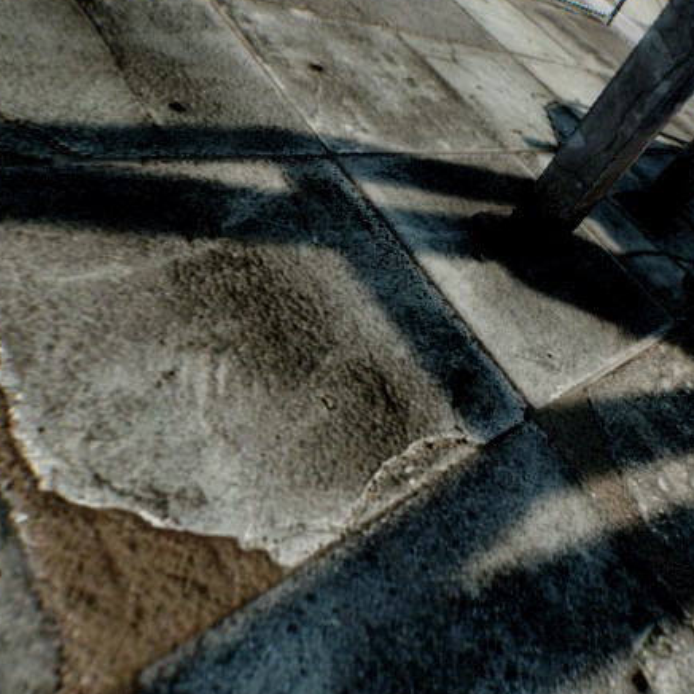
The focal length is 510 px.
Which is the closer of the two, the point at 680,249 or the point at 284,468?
the point at 284,468

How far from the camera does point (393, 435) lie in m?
2.08

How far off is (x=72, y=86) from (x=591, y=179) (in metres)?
2.77

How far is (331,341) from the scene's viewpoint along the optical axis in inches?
89.2

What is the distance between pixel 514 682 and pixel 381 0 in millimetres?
6066

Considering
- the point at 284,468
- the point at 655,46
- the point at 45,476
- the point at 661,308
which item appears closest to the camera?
the point at 45,476

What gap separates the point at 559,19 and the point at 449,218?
26.6 ft

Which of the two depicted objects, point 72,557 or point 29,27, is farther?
point 29,27

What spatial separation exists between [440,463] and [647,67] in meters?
2.25

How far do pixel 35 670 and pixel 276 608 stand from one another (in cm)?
58

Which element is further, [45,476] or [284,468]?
[284,468]

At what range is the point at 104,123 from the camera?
2593 mm

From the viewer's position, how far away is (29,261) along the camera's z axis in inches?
78.8

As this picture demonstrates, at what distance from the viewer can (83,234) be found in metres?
2.16

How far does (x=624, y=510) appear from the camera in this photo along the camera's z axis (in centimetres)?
226

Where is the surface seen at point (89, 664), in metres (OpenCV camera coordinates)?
(-0.62, 0.78, 1.38)

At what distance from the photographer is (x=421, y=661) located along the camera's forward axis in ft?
5.28

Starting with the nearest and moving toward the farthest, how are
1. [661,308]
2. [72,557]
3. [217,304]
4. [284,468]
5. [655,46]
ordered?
[72,557] < [284,468] < [217,304] < [655,46] < [661,308]

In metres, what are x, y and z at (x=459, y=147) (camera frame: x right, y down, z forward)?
(0.91, -1.59, 3.92)

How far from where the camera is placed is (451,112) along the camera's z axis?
168 inches

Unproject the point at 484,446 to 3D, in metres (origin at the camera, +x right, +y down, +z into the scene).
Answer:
(0.62, 0.44, 2.21)

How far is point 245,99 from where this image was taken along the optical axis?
319 centimetres

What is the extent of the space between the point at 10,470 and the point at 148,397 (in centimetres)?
42
